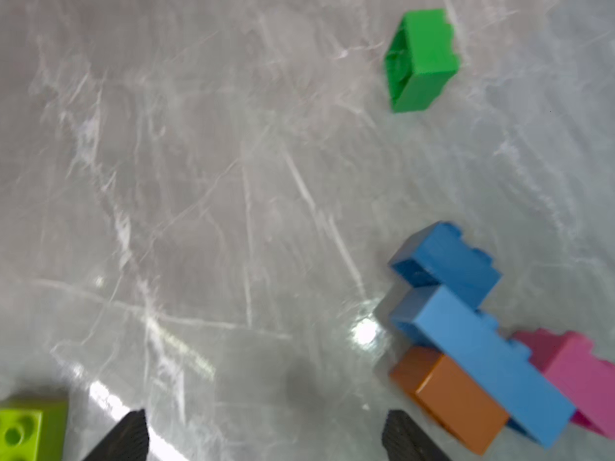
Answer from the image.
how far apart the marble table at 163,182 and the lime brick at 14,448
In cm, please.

13 cm

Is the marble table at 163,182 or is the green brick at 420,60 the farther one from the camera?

the marble table

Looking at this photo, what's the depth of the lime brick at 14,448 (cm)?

14 cm

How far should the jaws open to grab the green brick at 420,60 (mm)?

39 mm

